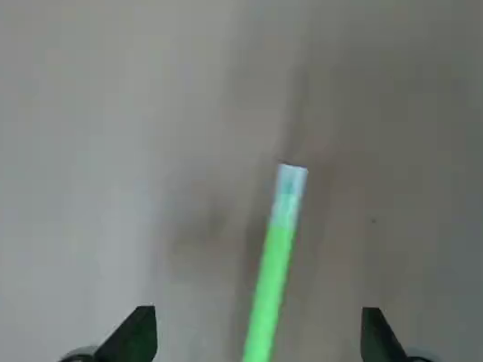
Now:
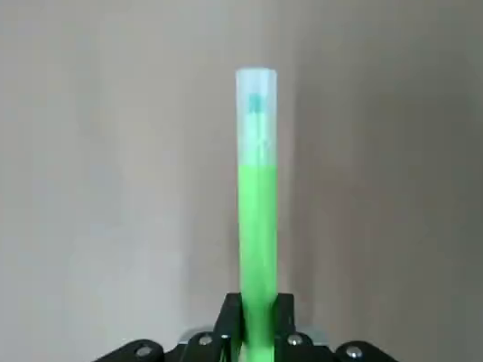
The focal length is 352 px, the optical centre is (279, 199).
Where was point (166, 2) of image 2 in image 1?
out of view
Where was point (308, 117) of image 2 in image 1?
[474, 79]
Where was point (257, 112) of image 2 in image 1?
moved
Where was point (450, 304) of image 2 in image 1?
out of view
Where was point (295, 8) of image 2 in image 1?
out of view
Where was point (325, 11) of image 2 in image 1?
out of view
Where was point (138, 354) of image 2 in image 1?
on the gripper
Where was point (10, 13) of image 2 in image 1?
out of view
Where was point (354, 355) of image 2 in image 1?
on the gripper
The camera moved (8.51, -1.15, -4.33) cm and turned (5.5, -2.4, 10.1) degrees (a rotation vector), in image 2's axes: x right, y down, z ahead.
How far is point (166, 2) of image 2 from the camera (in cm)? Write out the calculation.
Same point in image 1: out of view, so can't triangulate
Depth ≈ 23.5 cm
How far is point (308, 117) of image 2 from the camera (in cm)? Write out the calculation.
Same point in image 1: (474, 79)
Lens distortion: small
Corrected for the turn = (474, 79) rotated by (-5.5, 2.4, -10.1) degrees = (466, 80)
Parallax in x = 466 − 308 = 158 px
Pixels from centre = 466 − 279 = 187 px
Depth = (focal length × move right − pixels from centre × move ahead) ÷ parallax = (352 × 8.51 − 187 × (-4.33)) ÷ 158 = (2995.52 − (-809.71)) ÷ 158 = 3805.23 ÷ 158 = 24.1 cm
